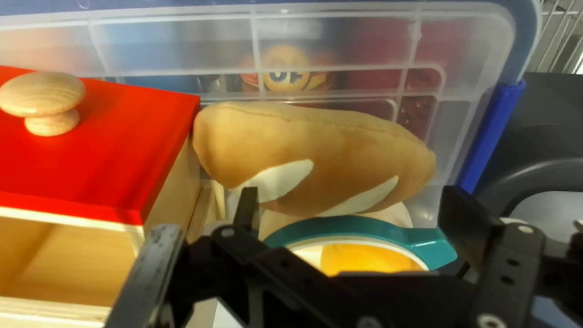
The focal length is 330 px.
(1) If I'm looking through this camera, how far away is the bread plushy at pixel x=317, y=150? Roughly is fine. Write numbers in words.
Solution: Sixteen centimetres
(2) Tell me if the surface at x=56, y=115 is nearer to the camera than 28 centimetres. Yes or no?
Solution: Yes
(3) Quick one: depth of the surface at x=309, y=76? Roughly is fine. Write numbers in words.
Solution: Twenty centimetres
(4) How far does the camera sit from the surface at x=122, y=303? Roughly is fine. Write numbers in words.
Solution: Eight centimetres
(5) Which one is more in the foreground, the surface at x=530, y=149 or the surface at x=25, y=301?
Solution: The surface at x=25, y=301
(6) Would you say the surface at x=540, y=184 or the surface at x=515, y=98 is farther from the camera?
Solution: The surface at x=540, y=184
